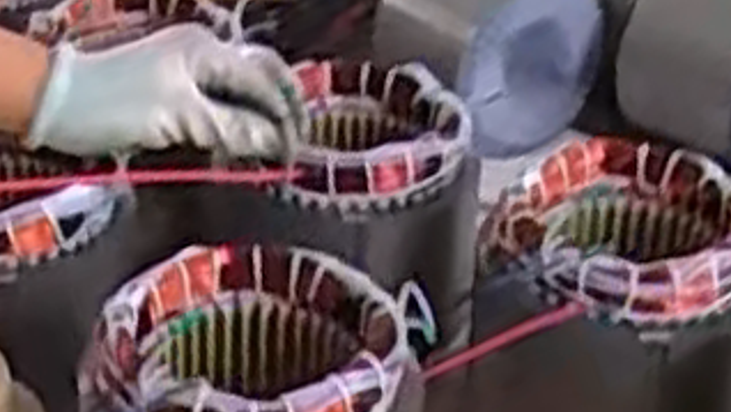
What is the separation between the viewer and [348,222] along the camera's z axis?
2.885ft

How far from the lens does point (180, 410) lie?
645 millimetres

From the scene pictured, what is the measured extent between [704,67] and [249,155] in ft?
1.537

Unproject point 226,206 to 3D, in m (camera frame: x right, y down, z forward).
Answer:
(-0.079, 0.000, 0.861)

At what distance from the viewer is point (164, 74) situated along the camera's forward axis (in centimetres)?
81.1

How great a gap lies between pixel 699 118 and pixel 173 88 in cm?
49.8

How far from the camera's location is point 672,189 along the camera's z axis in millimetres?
867

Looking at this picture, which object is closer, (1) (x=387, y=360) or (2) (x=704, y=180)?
(1) (x=387, y=360)

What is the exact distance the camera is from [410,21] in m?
1.219

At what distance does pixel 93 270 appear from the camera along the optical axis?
833mm

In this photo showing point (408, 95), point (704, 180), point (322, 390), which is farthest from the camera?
point (408, 95)

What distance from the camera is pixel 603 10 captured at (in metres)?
1.215

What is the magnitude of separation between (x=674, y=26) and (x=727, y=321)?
0.476m

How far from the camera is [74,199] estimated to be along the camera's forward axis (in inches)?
32.33

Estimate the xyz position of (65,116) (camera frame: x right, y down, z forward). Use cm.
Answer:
(-16.3, -4.9, 82.1)

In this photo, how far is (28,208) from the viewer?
810mm

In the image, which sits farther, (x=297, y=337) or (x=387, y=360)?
(x=297, y=337)

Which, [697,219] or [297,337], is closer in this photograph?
[297,337]

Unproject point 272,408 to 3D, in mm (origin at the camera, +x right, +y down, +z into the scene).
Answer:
(-40, 86, 651)

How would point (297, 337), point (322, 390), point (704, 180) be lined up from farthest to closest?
point (704, 180)
point (297, 337)
point (322, 390)

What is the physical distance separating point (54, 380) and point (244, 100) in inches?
7.24

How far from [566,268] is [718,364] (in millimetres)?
97

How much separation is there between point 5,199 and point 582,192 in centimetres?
32.2
